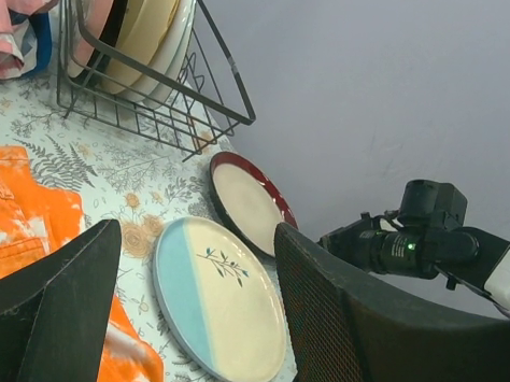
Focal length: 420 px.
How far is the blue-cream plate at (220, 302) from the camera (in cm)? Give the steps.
True span ≈ 20.6 cm
Opposite edges: (172, 222), (266, 381)
Span in the image = √((266 - 172)² + (381 - 222)²) = 185 px
Depth = focal length · true span / span in the image = 420 · 20.6 / 185 = 46.8 cm
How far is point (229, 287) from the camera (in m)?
0.511
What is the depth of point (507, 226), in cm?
62.1
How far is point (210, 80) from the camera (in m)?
0.837
